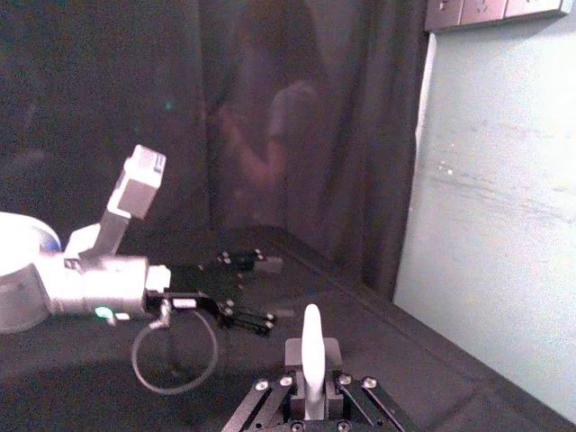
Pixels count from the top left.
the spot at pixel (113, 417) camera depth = 35 centimetres
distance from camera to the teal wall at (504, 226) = 71 centimetres
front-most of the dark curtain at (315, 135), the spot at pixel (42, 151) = the spot at pixel (42, 151)
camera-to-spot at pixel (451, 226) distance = 81 centimetres
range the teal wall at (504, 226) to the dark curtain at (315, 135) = 45 centimetres
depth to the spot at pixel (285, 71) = 77 centimetres
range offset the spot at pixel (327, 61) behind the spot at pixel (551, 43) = 17 centimetres
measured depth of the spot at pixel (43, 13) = 59 centimetres
